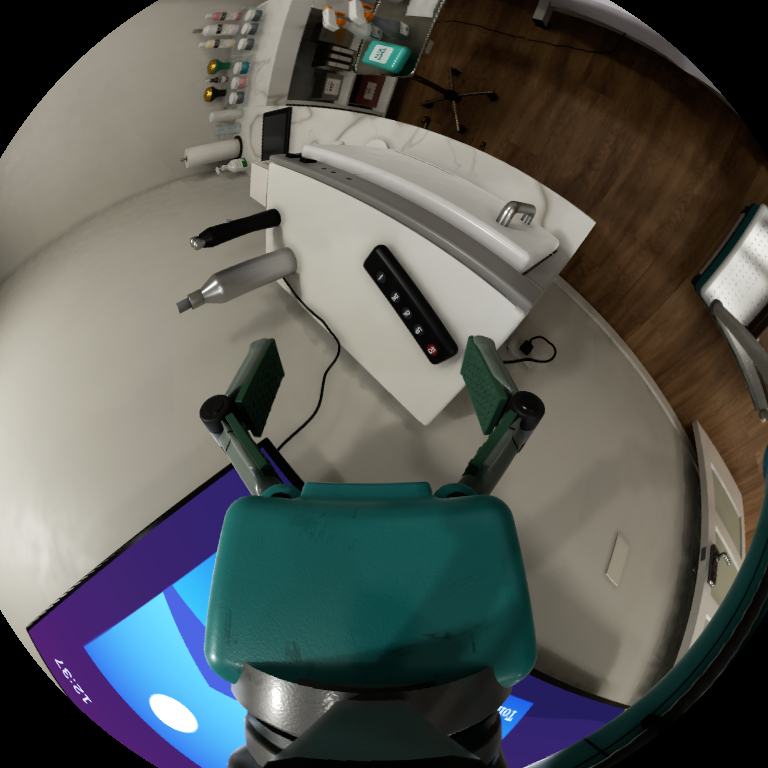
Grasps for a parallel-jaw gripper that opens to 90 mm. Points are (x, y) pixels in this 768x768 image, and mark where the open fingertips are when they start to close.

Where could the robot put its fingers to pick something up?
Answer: [[396, 320], [427, 272]]

